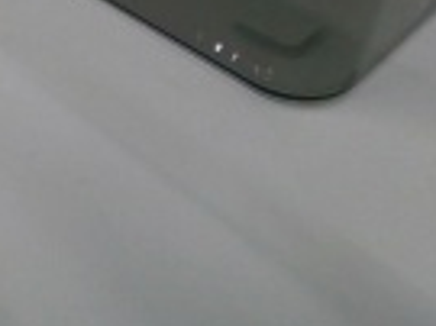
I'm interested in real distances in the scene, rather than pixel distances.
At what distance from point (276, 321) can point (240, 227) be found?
0.083ft

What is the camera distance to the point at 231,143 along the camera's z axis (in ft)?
0.65

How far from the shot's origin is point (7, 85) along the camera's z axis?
7.92 inches

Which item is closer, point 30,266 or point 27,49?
point 30,266

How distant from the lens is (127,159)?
7.46 inches

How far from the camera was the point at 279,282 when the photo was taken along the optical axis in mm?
173

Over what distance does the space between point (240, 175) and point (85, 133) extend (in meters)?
0.04

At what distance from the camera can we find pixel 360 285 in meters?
0.17

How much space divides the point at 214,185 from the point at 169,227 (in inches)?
0.71

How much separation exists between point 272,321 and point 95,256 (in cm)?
4.3

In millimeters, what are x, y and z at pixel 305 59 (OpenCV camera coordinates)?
(22, -28, 197)

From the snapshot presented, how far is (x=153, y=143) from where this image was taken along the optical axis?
0.19 metres

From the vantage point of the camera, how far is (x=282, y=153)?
19.8 cm

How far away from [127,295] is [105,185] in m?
0.03

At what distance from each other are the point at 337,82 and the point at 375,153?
0.072ft

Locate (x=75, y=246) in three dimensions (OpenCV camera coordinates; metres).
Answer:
(-0.035, 0.021, 0.170)

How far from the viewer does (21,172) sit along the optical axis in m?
0.18

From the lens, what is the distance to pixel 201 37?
0.21 metres

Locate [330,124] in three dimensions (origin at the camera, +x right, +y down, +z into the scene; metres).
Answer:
(0.030, -0.011, 0.207)
